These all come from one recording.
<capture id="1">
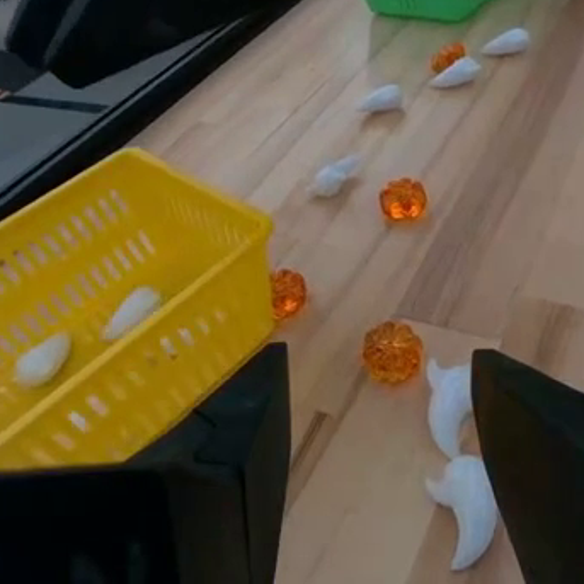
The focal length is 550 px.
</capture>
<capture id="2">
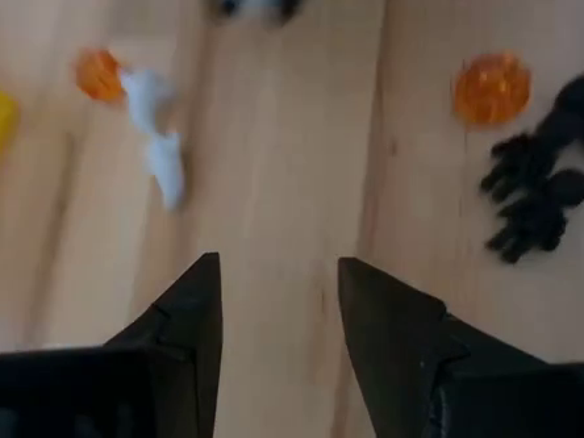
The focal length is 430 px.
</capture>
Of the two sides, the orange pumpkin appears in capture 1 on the right.
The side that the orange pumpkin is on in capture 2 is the left.
